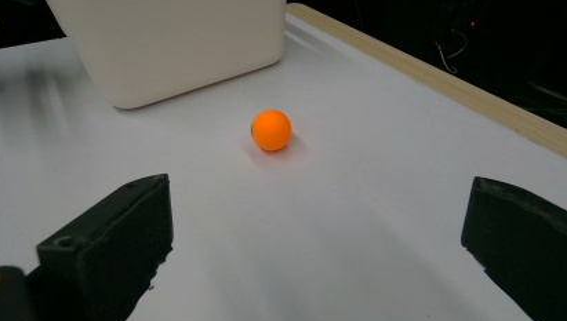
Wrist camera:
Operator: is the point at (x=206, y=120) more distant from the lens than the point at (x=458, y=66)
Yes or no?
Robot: No
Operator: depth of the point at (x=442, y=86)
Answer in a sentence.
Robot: The z-distance from the camera to the point at (x=442, y=86) is 41.3 centimeters.
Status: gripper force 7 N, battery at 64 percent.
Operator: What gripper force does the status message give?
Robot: The gripper force is 7 N.
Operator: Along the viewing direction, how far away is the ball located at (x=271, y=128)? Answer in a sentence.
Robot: The camera sees the ball located at (x=271, y=128) at a depth of 28.1 centimeters.
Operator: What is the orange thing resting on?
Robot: The orange ball is resting on the white tabletop.
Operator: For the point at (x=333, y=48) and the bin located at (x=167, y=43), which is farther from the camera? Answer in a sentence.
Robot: Between the point at (x=333, y=48) and the bin located at (x=167, y=43), the one lying at greater depth is the point at (x=333, y=48).
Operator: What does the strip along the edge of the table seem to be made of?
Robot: It seems to be made of light-coloured wood.
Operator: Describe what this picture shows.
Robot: A small orange ball sits on a white table between two dark gripper fingers, with part of a cream-coloured container behind it and a light wooden strip along the table's far edge.
